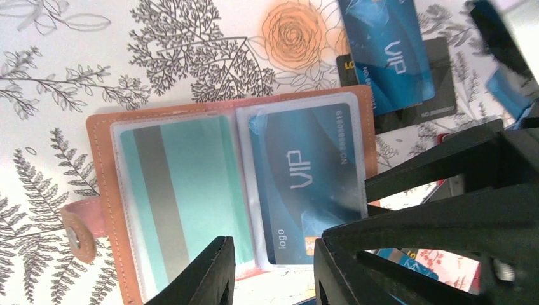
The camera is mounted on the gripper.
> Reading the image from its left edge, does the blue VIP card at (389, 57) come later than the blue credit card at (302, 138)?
yes
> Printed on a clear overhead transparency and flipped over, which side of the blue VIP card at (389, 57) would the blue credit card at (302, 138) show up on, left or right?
right
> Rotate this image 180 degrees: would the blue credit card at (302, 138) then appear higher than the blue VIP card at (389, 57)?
yes
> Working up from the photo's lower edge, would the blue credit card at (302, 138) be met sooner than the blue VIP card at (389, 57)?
yes
